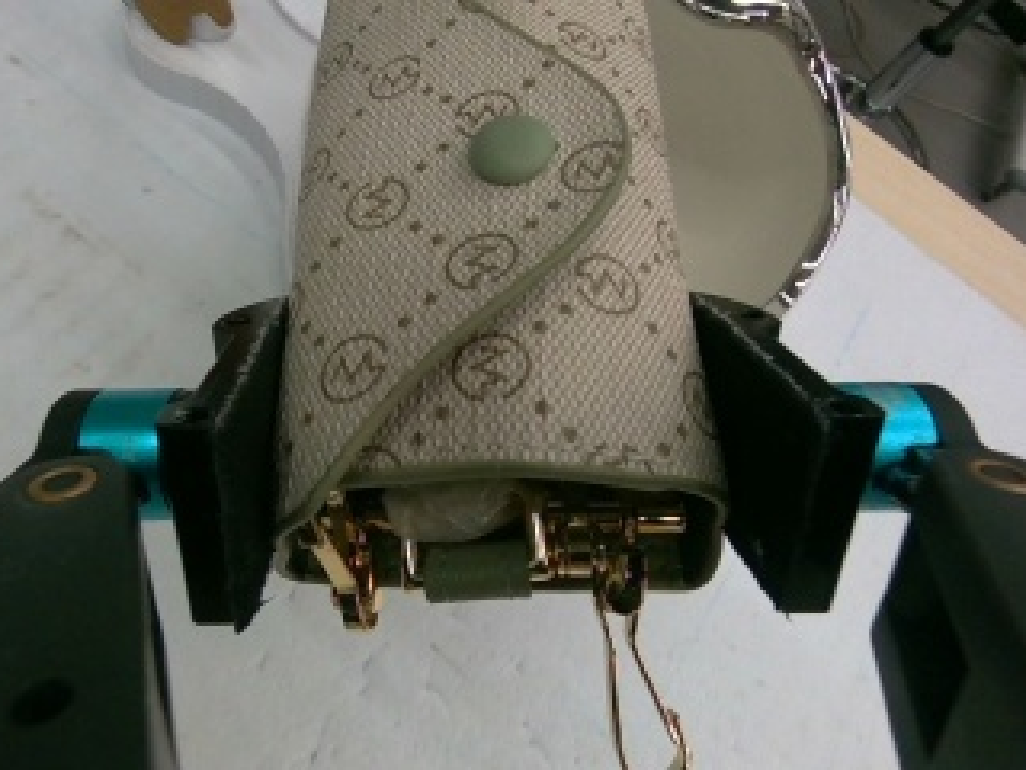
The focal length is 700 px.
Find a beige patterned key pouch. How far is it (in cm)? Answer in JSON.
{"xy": [495, 367], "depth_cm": 8.8}
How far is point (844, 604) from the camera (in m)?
0.231
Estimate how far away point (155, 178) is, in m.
0.237
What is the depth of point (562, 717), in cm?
19.9
